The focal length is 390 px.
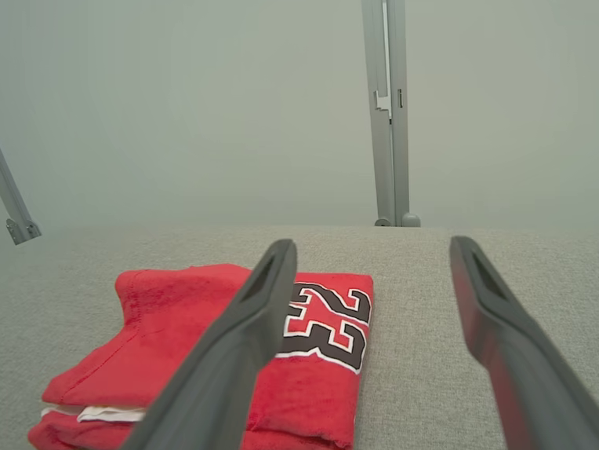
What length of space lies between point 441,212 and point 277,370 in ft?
2.082

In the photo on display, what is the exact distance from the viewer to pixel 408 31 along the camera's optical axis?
26.46 inches

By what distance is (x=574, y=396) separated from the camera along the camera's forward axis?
0.057 m

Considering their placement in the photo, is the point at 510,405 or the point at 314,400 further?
the point at 314,400

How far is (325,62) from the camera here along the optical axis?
740 millimetres

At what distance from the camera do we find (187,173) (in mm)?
955

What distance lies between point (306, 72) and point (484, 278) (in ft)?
2.439

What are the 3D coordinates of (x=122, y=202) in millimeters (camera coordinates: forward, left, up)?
(1063, 449, 59)

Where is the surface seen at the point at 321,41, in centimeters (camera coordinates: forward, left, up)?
(72.7, -4.2, 34.8)

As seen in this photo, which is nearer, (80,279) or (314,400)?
(314,400)

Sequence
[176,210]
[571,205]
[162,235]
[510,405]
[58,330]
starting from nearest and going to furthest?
[510,405]
[58,330]
[162,235]
[571,205]
[176,210]

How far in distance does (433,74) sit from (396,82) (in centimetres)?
7.2

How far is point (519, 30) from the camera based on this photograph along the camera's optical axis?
607 mm

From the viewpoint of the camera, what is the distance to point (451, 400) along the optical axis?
24.1 cm

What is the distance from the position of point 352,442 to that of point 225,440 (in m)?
0.179

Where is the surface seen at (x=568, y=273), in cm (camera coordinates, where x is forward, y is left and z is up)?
(33.8, -25.8, -4.8)

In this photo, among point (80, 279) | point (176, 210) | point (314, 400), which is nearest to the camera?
point (314, 400)

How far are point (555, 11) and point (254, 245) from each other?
2.036 ft

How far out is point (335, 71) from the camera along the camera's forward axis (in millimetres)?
740

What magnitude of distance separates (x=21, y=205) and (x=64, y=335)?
980 mm

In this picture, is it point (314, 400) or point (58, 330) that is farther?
point (58, 330)

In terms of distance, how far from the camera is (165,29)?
0.820 meters

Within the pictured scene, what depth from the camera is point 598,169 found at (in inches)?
25.45
